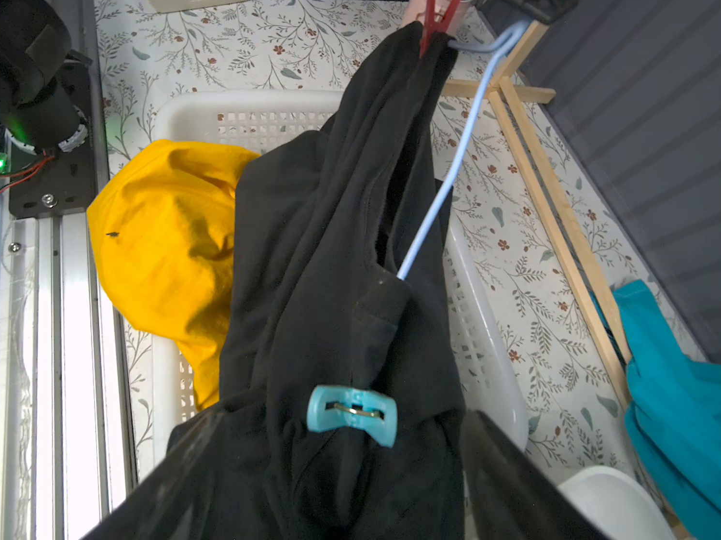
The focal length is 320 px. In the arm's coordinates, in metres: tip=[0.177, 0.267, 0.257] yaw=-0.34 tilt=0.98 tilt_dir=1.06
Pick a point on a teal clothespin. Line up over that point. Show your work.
Teal clothespin: at (342, 406)
Spot straight below the gripper: (325, 430)
Offset right in the picture ≈ 0.006 m
Offset up in the picture ≈ 0.009 m
Picture right, in the arm's axes = (cos(yaw), sin(yaw)) = (cos(-0.34), sin(-0.34)) = (0.943, -0.333)
Picture up, in the arm's axes = (-sin(yaw), cos(yaw)) = (0.333, 0.943)
Move = offset right × picture right + offset up × picture up = 0.006 × (0.943, -0.333) + 0.009 × (0.333, 0.943) = (0.009, 0.006) m
Goal = tip + move = (0.177, 0.267) + (0.009, 0.006) = (0.186, 0.273) m
Distance to move = √(0.009² + 0.006²) = 0.011 m
Lined up to begin with (within 0.02 m)? 0.011 < 0.02, so yes
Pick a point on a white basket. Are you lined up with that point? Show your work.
White basket: at (252, 119)
Spot straight below the gripper: (325, 430)
Offset right in the picture ≈ -0.068 m
Offset up in the picture ≈ 0.262 m
Picture right, in the arm's axes = (cos(yaw), sin(yaw)) = (cos(-0.34), sin(-0.34)) = (0.943, -0.333)
Picture up, in the arm's axes = (-sin(yaw), cos(yaw)) = (0.333, 0.943)
Move = offset right × picture right + offset up × picture up = -0.068 × (0.943, -0.333) + 0.262 × (0.333, 0.943) = (0.023, 0.270) m
Goal = tip + move = (0.177, 0.267) + (0.023, 0.270) = (0.200, 0.537) m
Distance to move = √(0.023² + 0.270²) = 0.271 m
Lined up (within 0.02 m)? 0.271 ≥ 0.02, so no
